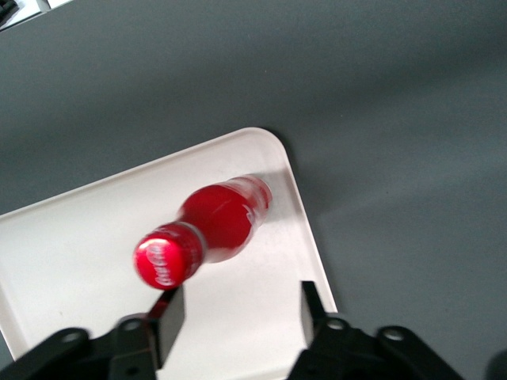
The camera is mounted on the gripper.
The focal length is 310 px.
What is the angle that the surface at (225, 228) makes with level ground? 64°
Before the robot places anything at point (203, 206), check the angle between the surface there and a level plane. 67°
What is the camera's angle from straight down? 10°
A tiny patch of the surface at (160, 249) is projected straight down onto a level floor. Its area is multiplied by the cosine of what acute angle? 5°
